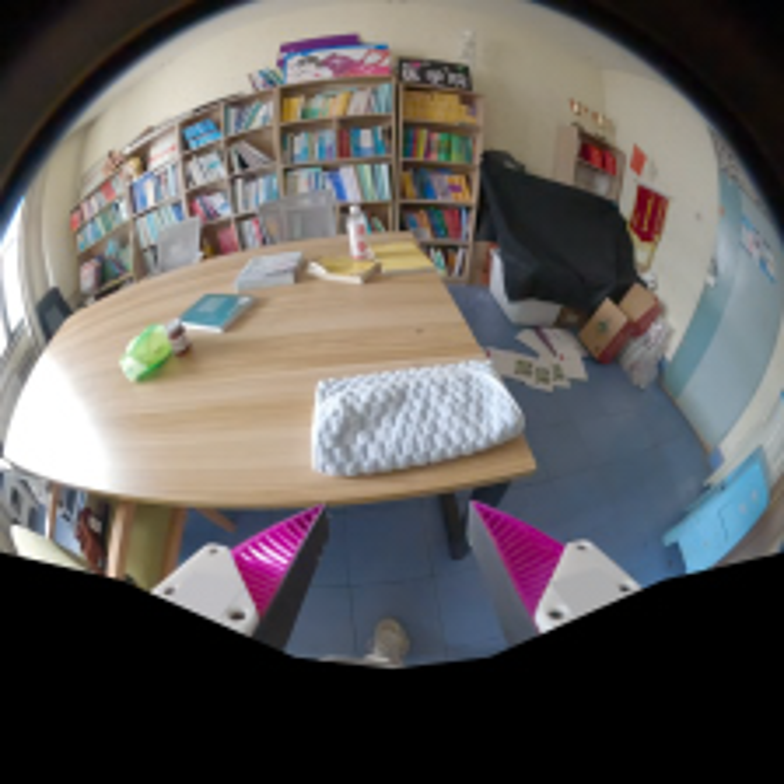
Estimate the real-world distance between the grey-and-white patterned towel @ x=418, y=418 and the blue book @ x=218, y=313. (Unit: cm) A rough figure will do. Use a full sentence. As the crow flies, the grey-and-white patterned towel @ x=418, y=418 to the blue book @ x=218, y=313 is 69cm.
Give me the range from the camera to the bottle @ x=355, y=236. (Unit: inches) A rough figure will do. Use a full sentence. In this image, the depth of the bottle @ x=355, y=236 is roughly 37in.
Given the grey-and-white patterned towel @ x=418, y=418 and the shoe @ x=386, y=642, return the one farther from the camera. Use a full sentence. In this photo, of the grey-and-white patterned towel @ x=418, y=418 and the shoe @ x=386, y=642, the more distant one is the shoe.
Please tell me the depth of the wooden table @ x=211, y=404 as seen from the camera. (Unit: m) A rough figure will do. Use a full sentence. In this image, the depth of the wooden table @ x=211, y=404 is roughly 0.57m.
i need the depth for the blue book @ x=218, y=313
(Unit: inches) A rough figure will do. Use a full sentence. The blue book @ x=218, y=313 is at a depth of 31in.
